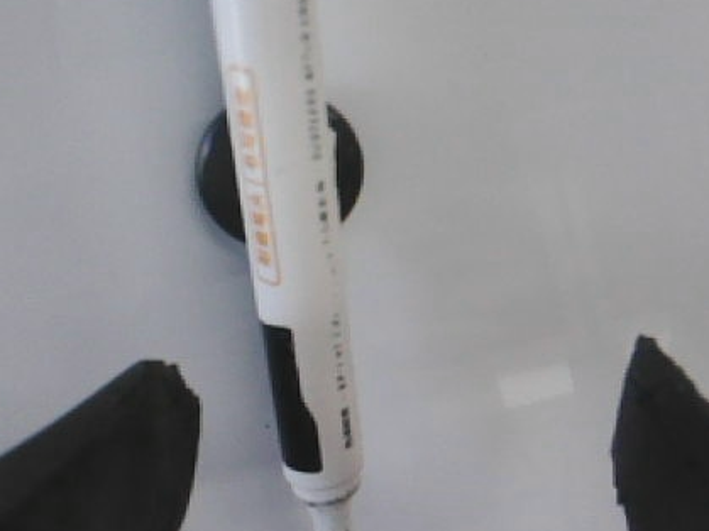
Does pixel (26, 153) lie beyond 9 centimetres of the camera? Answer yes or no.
Yes.
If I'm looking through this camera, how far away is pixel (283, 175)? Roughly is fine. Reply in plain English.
That's 13 centimetres.
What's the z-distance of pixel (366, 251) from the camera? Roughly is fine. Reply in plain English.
About 17 centimetres from the camera.
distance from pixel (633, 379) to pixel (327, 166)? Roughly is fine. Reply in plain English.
6 centimetres or so.
